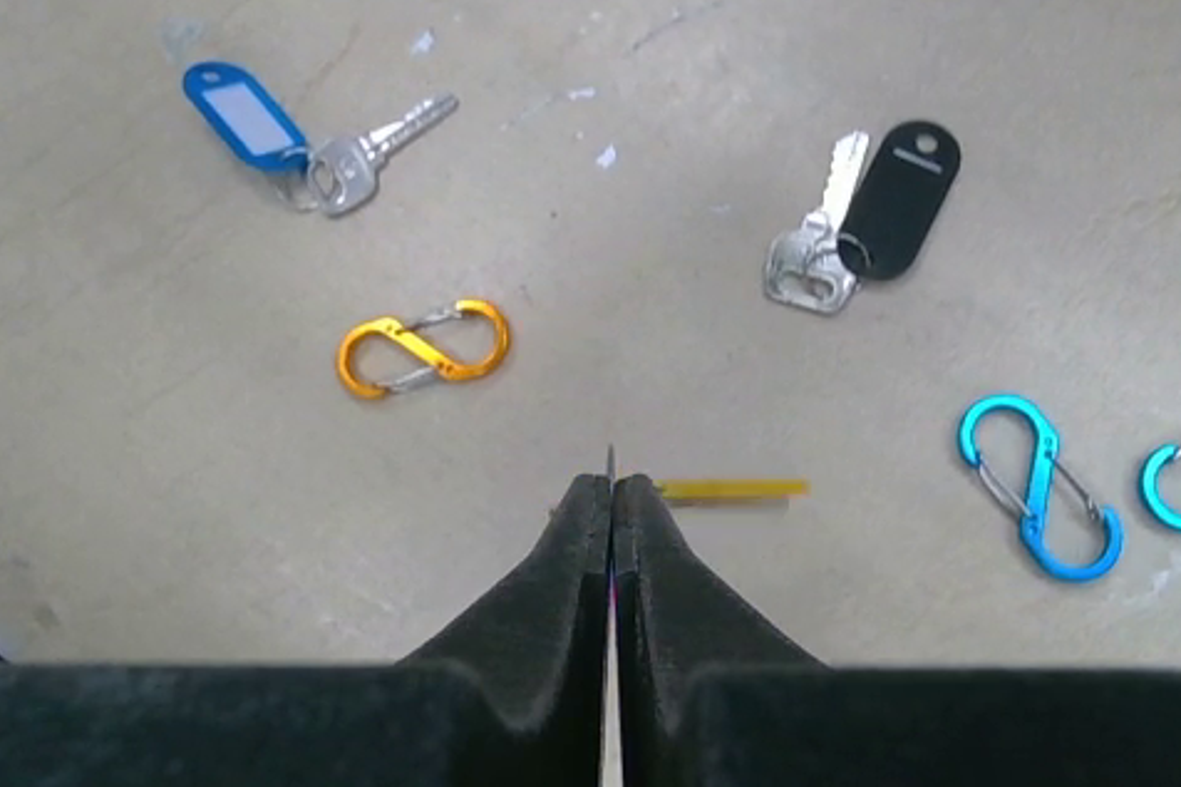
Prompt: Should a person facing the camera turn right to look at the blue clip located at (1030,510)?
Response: no

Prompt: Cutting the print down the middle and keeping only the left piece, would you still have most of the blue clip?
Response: no

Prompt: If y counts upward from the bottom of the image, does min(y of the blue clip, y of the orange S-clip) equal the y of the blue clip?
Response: yes

